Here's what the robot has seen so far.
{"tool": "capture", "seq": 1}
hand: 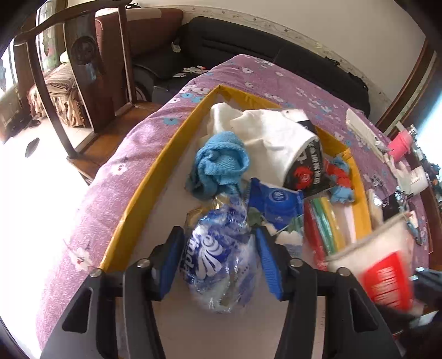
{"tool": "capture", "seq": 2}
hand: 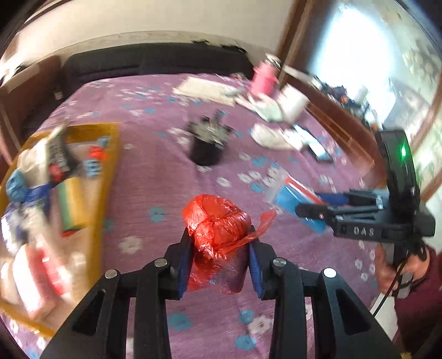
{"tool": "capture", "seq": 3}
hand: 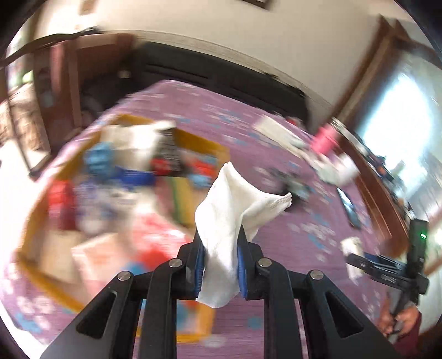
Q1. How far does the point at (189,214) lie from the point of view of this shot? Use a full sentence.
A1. The point at (189,214) lies at roughly 22.3 centimeters from the camera.

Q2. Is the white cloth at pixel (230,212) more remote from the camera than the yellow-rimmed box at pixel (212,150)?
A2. No

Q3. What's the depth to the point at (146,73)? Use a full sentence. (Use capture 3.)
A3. Seen from the camera, the point at (146,73) lies at a depth of 116.7 centimeters.

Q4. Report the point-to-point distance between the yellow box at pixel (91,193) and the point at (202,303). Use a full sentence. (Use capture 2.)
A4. distance from the yellow box at pixel (91,193) to the point at (202,303) is roughly 19.8 centimeters

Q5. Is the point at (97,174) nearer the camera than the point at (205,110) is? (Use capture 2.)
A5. Yes

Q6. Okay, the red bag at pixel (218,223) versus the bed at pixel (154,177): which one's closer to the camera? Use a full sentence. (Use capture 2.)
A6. Of the red bag at pixel (218,223) and the bed at pixel (154,177), the lower depth value goes to the red bag.

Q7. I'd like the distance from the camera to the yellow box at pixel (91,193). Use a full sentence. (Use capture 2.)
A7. The z-distance from the camera to the yellow box at pixel (91,193) is 18.5 centimeters.

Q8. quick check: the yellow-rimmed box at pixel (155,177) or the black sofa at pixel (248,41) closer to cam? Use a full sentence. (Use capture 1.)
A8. Checking the yellow-rimmed box at pixel (155,177) against the black sofa at pixel (248,41), the one with less depth is the yellow-rimmed box.

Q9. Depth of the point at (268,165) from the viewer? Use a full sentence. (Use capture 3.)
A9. Looking through the camera, the point at (268,165) is about 41.6 centimeters away.

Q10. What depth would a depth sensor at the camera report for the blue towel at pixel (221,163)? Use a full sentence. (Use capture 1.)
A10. The estimated depth of the blue towel at pixel (221,163) from the camera is 13.1 centimeters.

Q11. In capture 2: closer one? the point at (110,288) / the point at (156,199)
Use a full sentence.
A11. Comparing the point at (110,288) with the point at (156,199), the nearer to the camera is the point at (110,288).

